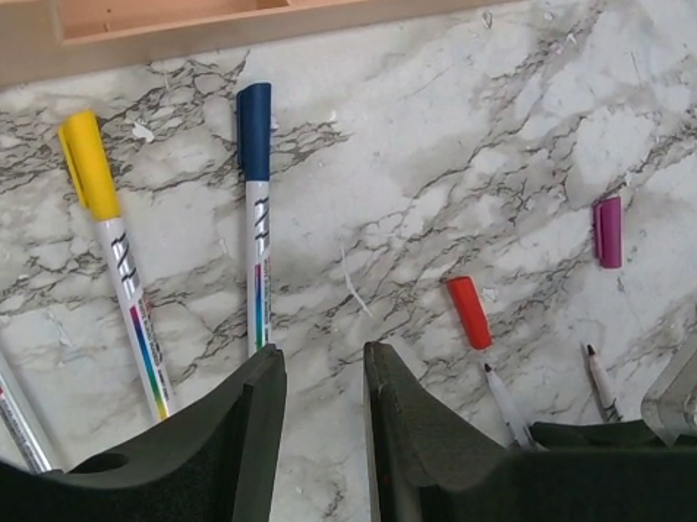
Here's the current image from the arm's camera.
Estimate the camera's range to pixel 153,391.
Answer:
Around 23.5 cm.
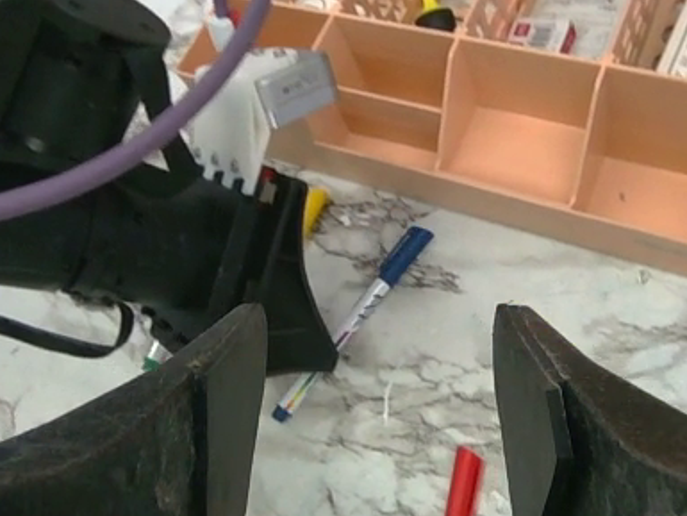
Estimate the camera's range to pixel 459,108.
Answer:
Around 39.7 cm.
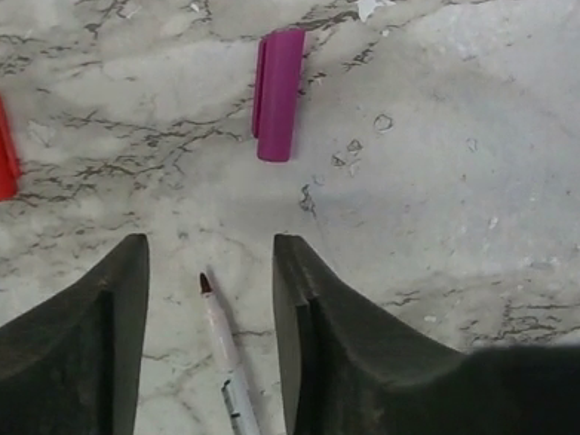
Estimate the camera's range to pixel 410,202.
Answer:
Around 19.6 cm.
